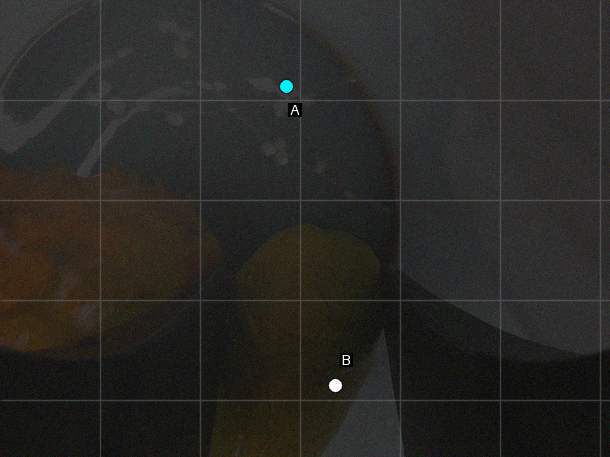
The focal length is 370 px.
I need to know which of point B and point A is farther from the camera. Point A
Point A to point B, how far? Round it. 13 cm
